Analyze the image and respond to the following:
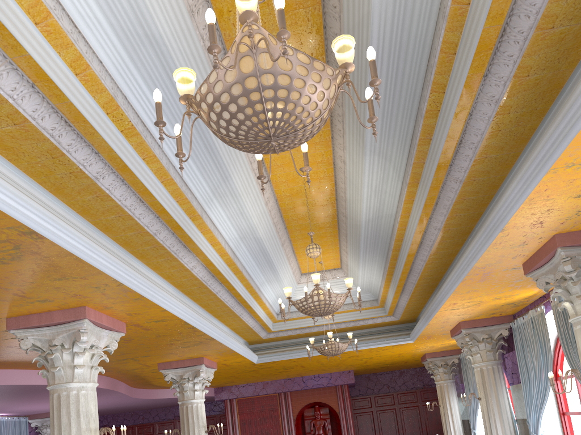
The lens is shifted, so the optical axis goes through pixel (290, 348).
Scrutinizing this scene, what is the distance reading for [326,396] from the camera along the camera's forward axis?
17.2 m

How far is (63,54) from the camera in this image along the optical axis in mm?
3203

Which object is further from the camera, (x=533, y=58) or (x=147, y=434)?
(x=147, y=434)

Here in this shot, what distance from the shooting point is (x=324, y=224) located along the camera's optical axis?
8.50 m

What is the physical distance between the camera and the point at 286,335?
12.2 metres

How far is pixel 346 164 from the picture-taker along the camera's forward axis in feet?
20.2

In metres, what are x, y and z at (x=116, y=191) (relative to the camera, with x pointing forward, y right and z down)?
(4.48, -1.61, -1.45)

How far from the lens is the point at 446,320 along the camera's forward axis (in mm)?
9654

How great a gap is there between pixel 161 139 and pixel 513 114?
310cm

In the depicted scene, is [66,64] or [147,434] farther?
[147,434]

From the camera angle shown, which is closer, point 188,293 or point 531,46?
point 531,46

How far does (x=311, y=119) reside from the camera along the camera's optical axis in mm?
2318

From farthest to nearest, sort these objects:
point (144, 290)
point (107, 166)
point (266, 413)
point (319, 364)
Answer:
point (266, 413)
point (319, 364)
point (144, 290)
point (107, 166)

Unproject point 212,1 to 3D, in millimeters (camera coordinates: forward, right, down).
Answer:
(3911, -628, -2789)

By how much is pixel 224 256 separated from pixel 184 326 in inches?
49.9

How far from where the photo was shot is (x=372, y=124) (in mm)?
2428

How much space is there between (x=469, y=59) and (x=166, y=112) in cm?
257

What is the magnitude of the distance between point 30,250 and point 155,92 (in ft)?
8.09

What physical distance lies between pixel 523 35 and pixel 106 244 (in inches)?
170

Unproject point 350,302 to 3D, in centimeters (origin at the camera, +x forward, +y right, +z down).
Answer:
(1163, 145, -108)

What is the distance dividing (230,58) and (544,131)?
129 inches

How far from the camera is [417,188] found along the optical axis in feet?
18.7

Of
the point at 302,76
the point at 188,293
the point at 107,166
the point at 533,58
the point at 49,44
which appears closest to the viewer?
the point at 302,76
